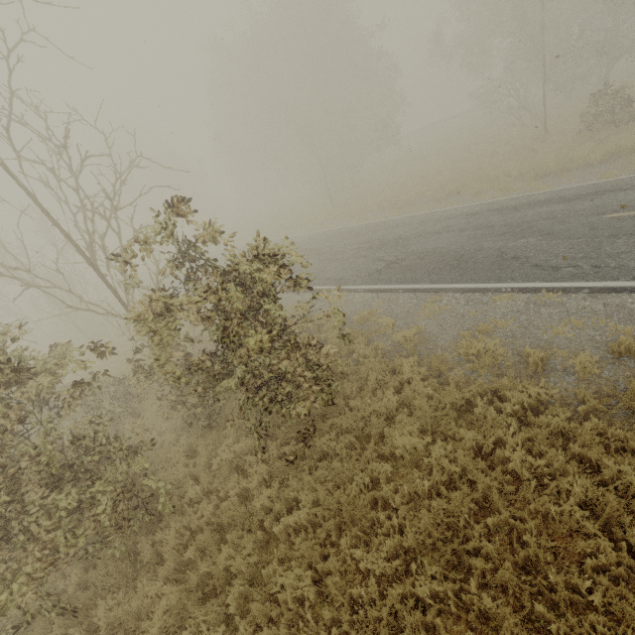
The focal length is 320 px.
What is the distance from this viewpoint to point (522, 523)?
4.50 meters

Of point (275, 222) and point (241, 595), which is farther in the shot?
point (275, 222)

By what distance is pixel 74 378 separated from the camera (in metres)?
15.9

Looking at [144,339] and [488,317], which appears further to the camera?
[488,317]

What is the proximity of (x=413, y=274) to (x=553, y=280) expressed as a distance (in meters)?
4.22

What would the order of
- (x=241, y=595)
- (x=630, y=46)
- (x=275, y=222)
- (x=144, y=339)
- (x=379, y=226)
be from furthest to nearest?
(x=275, y=222)
(x=630, y=46)
(x=379, y=226)
(x=144, y=339)
(x=241, y=595)

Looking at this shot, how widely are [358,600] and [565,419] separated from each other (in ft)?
14.5

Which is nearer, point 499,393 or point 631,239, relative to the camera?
point 499,393

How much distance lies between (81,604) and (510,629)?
7.38 meters

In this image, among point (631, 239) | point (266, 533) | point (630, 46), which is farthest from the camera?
point (630, 46)

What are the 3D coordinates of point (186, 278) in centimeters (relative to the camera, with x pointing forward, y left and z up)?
(598, 248, 74)

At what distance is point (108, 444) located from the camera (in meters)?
6.02

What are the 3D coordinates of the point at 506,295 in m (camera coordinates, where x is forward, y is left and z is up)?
(8.84, -5.26, 0.62)

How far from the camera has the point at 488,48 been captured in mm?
28672

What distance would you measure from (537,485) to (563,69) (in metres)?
32.1

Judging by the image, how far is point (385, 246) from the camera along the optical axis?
1456cm

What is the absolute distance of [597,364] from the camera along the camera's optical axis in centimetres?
588

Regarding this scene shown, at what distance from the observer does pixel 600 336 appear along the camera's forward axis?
21.8 ft

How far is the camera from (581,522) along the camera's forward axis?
4.26 metres

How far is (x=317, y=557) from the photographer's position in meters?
5.19

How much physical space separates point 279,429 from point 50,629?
5492 millimetres

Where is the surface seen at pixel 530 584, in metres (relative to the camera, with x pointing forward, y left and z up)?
(4.19, -2.81, -3.53)

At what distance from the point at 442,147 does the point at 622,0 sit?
531 inches
